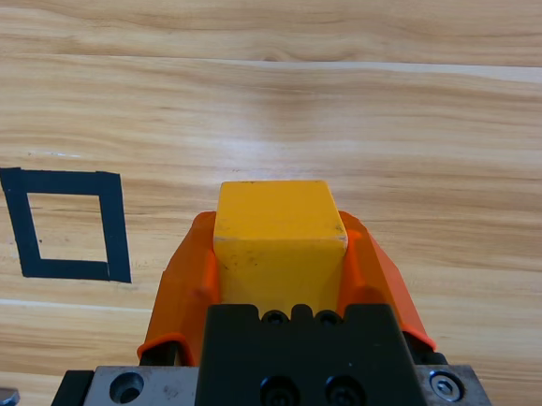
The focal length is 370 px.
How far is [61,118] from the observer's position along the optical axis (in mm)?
273

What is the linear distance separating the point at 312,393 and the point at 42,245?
0.324 m

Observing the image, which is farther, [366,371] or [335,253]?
[335,253]

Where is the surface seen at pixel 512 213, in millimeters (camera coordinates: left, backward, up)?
(-188, -288, -8)

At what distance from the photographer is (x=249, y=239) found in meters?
0.116

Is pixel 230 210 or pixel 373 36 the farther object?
pixel 373 36

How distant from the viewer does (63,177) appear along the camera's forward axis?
29.0cm

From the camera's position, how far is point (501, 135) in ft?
0.875

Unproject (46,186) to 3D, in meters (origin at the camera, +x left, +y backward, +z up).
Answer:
(0.184, -0.293, 0.013)

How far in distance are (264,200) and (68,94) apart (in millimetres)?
214

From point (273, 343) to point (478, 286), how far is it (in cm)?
29.9

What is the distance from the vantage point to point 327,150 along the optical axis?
275 mm

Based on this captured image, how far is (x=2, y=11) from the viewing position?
24.7 cm

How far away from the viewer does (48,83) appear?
26.4 centimetres

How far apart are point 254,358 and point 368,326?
0.083ft

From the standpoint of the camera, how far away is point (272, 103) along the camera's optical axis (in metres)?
0.264

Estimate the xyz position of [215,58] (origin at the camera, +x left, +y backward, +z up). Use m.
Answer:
(0.039, -0.254, 0.101)

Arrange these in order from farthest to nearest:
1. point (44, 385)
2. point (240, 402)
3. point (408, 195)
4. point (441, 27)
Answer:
point (44, 385)
point (408, 195)
point (441, 27)
point (240, 402)

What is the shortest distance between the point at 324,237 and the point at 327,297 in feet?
0.077

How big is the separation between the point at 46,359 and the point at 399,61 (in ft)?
1.377

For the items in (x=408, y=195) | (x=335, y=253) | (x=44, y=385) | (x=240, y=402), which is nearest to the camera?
(x=240, y=402)

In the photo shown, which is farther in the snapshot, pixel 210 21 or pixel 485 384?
pixel 485 384

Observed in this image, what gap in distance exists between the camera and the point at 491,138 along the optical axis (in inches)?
10.54
